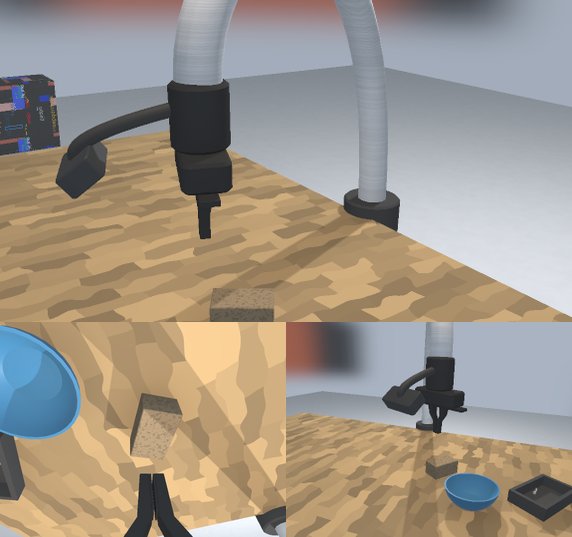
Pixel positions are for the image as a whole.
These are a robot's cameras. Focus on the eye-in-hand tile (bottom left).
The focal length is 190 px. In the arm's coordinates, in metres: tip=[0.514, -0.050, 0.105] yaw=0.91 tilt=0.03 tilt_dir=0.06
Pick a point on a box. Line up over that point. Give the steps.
Box: pixel (154, 426)
Spot straight below the gripper: (141, 390)
Offset right in the picture ≈ 0.012 m
Offset up in the picture ≈ -0.025 m
Picture right, in the arm's axes = (cos(yaw), sin(yaw)) = (cos(0.91), sin(0.91)) = (0.614, 0.790)
Picture up, in the arm's axes = (-sin(yaw), cos(yaw)) = (-0.790, 0.614)
Move = offset right · picture right + offset up · picture up = 0.012 · (0.614, 0.790) + (-0.025) · (-0.790, 0.614) = (0.027, -0.006) m
New position = tip + move = (0.514, -0.050) + (0.027, -0.006) = (0.541, -0.056) m
Length of the move = √(0.027² + (-0.006)²) = 0.028 m
Lined up already (within 0.02 m)? 0.028 ≥ 0.02, so no
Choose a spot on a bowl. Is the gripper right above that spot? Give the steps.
Bowl: pixel (20, 383)
Spot straight below the gripper: (141, 390)
Offset right in the picture ≈ -0.124 m
Offset up in the picture ≈ 0.011 m
Picture right, in the arm's axes = (cos(yaw), sin(yaw)) = (cos(0.91), sin(0.91)) = (0.614, 0.790)
Picture up, in the arm's axes = (-sin(yaw), cos(yaw)) = (-0.790, 0.614)
Move = offset right · picture right + offset up · picture up = -0.124 · (0.614, 0.790) + 0.011 · (-0.790, 0.614) = (-0.085, -0.091) m
New position = tip + move = (0.514, -0.050) + (-0.085, -0.091) = (0.429, -0.141) m
Length of the move = √((-0.085)² + (-0.091)²) = 0.125 m
Lined up (within 0.02 m)? 0.125 ≥ 0.02, so no
